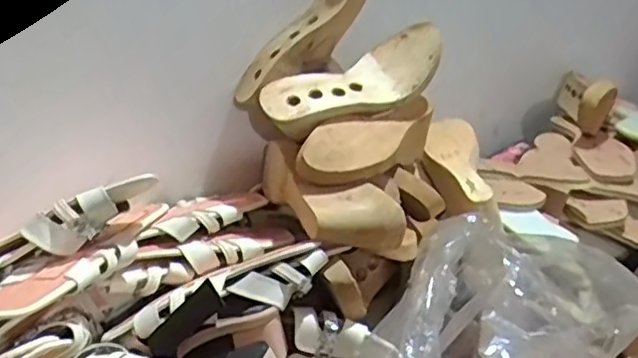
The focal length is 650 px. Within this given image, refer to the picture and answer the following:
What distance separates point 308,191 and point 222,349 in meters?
0.187

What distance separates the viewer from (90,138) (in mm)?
720

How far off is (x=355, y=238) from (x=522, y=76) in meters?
0.474

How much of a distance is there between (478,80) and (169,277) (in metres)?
0.641

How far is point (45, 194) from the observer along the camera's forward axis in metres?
0.712

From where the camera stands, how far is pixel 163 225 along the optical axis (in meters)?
0.709

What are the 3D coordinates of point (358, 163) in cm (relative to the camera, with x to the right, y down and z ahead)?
(4.4, -1.7, 72.3)

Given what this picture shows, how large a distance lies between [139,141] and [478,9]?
0.648 metres

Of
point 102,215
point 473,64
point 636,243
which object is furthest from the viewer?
point 473,64

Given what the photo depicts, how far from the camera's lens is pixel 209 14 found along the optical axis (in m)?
0.730

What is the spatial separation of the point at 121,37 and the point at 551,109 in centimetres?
81.6

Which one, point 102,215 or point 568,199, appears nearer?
point 102,215

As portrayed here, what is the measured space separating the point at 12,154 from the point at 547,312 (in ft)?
2.003

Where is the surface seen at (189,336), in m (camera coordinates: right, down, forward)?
(-0.128, 0.156, 0.649)

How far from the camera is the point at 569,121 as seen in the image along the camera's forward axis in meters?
1.120

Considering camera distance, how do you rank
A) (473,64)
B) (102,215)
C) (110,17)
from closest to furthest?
(102,215) → (110,17) → (473,64)

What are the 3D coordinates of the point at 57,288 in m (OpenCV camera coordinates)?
(-0.232, 0.097, 0.580)

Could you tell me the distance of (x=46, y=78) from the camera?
67.7 cm

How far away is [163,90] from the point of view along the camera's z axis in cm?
73.8

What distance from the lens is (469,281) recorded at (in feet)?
2.695

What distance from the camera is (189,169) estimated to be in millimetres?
796

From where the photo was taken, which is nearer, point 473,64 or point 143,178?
point 143,178
